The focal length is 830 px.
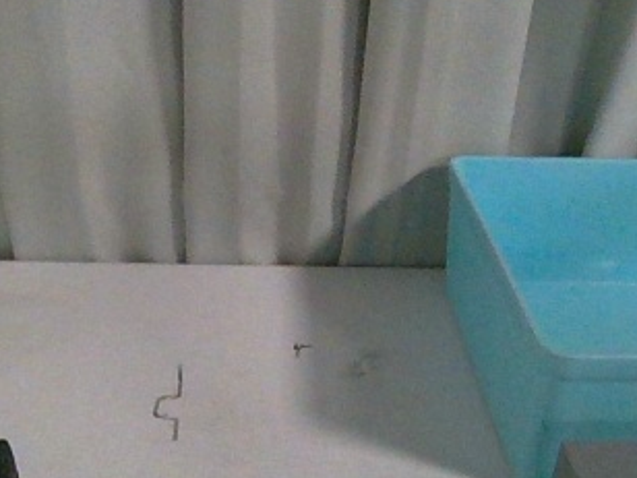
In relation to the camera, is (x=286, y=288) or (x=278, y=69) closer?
(x=278, y=69)

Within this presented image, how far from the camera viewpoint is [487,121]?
1.952ft

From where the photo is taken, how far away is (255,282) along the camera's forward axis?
0.629 meters

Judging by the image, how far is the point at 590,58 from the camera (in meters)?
0.592

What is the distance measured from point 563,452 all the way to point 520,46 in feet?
0.983

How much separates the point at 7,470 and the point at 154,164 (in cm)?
51.8

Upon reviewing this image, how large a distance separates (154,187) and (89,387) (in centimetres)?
16.7

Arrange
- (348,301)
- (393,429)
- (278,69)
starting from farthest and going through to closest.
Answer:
(348,301)
(278,69)
(393,429)

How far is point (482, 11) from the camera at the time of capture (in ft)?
1.802

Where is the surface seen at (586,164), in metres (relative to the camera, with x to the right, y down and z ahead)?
(0.190, -0.052, 0.605)

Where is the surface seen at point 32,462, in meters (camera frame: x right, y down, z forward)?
(-0.163, 0.127, 0.455)

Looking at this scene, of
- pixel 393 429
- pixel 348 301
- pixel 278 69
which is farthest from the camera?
pixel 348 301

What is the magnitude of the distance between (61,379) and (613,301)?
40.5 cm

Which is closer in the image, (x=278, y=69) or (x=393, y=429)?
(x=393, y=429)

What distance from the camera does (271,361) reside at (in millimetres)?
547

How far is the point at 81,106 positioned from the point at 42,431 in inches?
8.86

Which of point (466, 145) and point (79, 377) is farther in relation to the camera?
point (466, 145)

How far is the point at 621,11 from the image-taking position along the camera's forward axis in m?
0.565

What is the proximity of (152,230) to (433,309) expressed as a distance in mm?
221

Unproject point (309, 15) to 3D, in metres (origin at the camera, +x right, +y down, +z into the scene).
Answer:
(-0.007, -0.145, 0.545)

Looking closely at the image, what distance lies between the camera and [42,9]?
528 mm

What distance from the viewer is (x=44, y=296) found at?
598mm

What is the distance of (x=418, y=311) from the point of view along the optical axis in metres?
0.604
